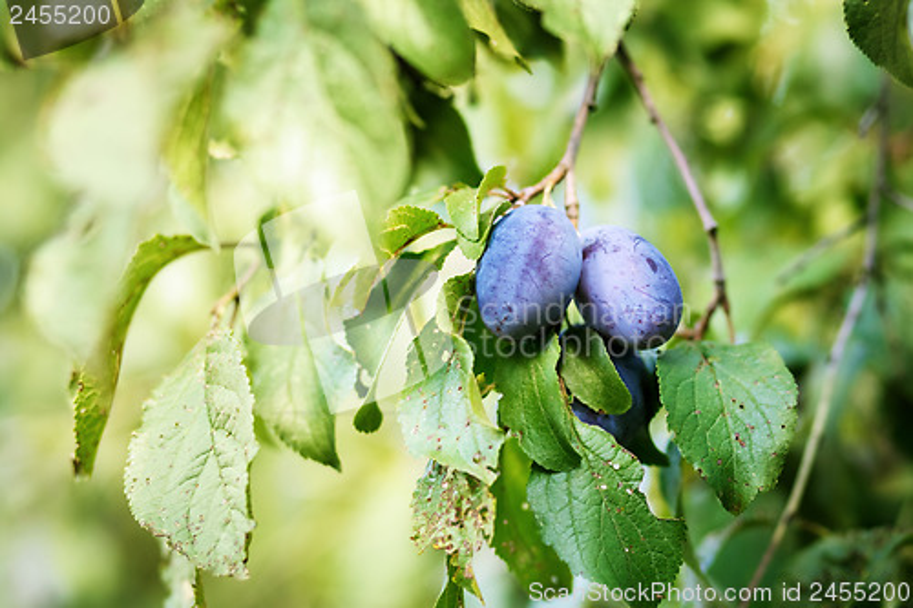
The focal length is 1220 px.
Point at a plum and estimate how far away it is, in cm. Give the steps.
Pixel: (528, 272)
Edges: (506, 336), (550, 207)
Apparent size = √((550 − 506)² + (336 − 207)²) = 136 px
True size ≈ 3.9 cm
Distance = focal length × true size / apparent size = 1220 × 3.9 / 136 = 35.0 cm
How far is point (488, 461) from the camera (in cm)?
33.0
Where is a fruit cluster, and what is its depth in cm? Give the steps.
Pixel: (596, 289)
Edges: (495, 225), (654, 377)
Apparent size = √((654 − 495)² + (377 − 225)²) = 220 px
True size ≈ 6.6 cm
Distance = focal length × true size / apparent size = 1220 × 6.6 / 220 = 36.6 cm
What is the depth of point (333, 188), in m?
0.335
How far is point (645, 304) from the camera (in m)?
0.365
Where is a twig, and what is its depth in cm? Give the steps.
Pixel: (694, 198)
Edges: (621, 44), (734, 340)
Apparent size = √((734 − 621)² + (340 − 44)²) = 317 px
True size ≈ 11.2 cm
Distance = focal length × true size / apparent size = 1220 × 11.2 / 317 = 43.1 cm
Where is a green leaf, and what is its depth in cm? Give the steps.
Pixel: (198, 459)
Edges: (194, 565), (203, 338)
Apparent size = √((203 − 194)² + (565 − 338)²) = 227 px
True size ≈ 6.5 cm
Distance = focal length × true size / apparent size = 1220 × 6.5 / 227 = 34.9 cm
